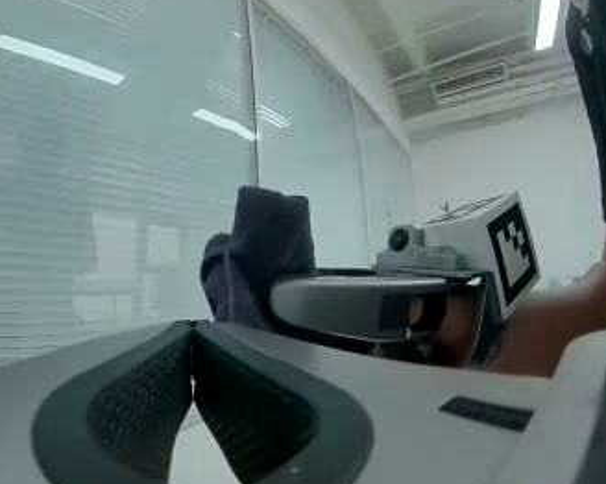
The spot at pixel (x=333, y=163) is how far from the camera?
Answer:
approx. 140.6 cm
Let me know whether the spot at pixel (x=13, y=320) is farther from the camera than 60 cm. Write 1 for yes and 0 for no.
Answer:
0
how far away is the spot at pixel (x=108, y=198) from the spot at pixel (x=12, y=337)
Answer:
approx. 33.4 cm
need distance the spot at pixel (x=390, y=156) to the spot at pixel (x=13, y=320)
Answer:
approx. 266.3 cm
